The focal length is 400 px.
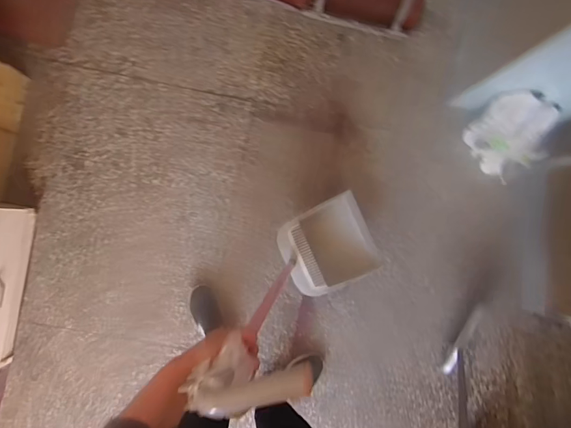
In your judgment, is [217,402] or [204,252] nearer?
[217,402]

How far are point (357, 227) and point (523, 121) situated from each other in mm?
582

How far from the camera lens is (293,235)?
3.810ft

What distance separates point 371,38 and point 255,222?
699mm

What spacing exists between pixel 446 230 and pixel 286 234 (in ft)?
1.859

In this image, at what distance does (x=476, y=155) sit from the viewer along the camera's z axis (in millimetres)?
1297

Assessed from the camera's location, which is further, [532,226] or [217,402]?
[532,226]

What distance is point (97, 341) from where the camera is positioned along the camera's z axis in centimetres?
128.6

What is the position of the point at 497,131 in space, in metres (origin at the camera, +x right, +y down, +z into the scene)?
(0.654, -0.254, 1.221)

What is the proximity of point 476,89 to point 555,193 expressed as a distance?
387mm

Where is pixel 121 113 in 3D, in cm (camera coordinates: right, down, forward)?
(-52.3, -32.1, 127.2)

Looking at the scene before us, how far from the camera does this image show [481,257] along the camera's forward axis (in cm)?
131.9

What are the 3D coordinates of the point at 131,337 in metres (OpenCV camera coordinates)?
(-0.502, 0.403, 1.302)

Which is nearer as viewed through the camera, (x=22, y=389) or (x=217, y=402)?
(x=217, y=402)

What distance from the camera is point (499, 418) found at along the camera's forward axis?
1330 millimetres

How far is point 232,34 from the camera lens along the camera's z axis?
1272 mm

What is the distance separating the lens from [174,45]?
128.0cm

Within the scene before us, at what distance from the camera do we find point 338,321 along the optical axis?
132.1 cm

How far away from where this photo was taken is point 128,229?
127.7cm

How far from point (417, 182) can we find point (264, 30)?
0.713 m

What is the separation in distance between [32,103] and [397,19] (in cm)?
118.1
